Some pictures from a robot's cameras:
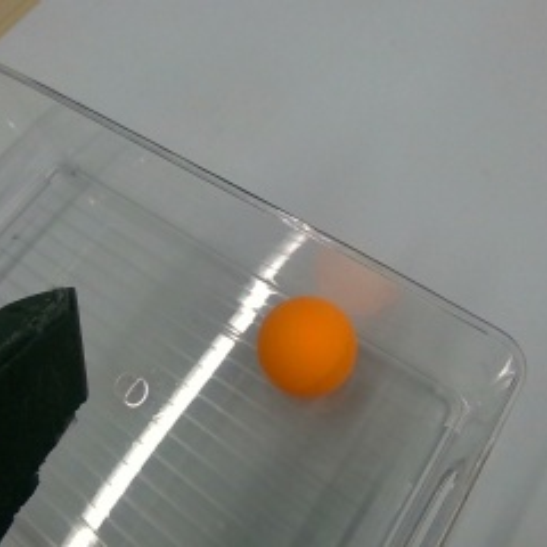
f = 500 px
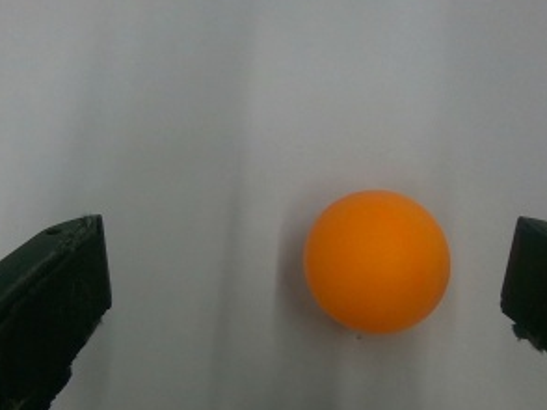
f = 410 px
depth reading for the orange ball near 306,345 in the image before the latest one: 7 inches
